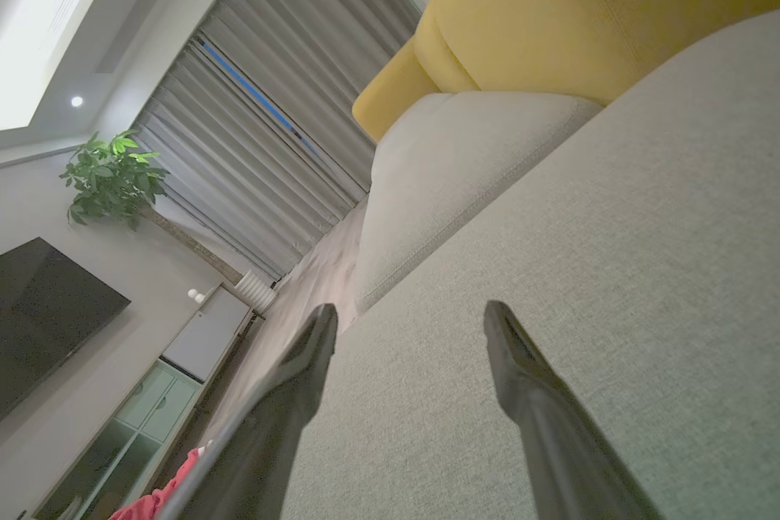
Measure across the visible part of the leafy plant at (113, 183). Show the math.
Actual size ≈ 68.5 cm
Endpoints: (112, 218), (115, 136)
Size in pixels = √((115 - 112)² + (218 - 136)²) = 82 px
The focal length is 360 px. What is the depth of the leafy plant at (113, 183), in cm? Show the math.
Distance = focal length × actual size / size in pixels = 360 × 68.5 / 82 = 300.7 cm
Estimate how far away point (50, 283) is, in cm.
226.8
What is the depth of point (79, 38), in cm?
249.2
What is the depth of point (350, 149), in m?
3.600
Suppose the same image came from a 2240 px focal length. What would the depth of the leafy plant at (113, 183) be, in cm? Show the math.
Distance = focal length × actual size / size in pixels = 2240 × 68.5 / 82 = 1871.2 cm
